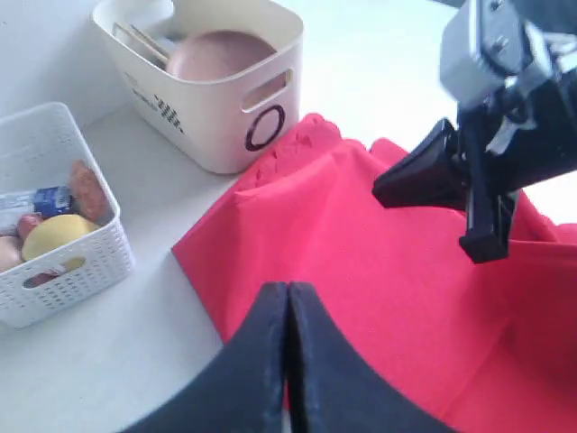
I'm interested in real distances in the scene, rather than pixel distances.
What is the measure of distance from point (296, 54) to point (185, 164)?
20.2 centimetres

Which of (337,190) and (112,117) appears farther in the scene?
(112,117)

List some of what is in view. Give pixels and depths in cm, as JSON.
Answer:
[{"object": "cloth", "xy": [361, 271], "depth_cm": 46.7}]

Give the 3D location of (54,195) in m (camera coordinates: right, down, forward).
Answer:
(-0.250, -0.001, 0.482)

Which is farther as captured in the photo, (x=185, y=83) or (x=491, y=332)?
(x=185, y=83)

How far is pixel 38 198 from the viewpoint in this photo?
477 mm

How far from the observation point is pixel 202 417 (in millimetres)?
60

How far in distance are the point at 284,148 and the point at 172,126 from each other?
144 mm

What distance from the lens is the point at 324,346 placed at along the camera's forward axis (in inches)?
3.28

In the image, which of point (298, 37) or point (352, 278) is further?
point (298, 37)

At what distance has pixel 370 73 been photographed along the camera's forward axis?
2.356ft

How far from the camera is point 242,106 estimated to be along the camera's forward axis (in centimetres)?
50.0

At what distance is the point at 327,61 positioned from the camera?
747mm

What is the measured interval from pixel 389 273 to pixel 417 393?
119 millimetres

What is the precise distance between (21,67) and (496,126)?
1.727ft

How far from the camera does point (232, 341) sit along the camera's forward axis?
3.34 inches

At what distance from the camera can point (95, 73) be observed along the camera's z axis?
1.996 ft

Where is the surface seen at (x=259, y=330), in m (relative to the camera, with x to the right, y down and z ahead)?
(-0.006, 0.027, 0.089)
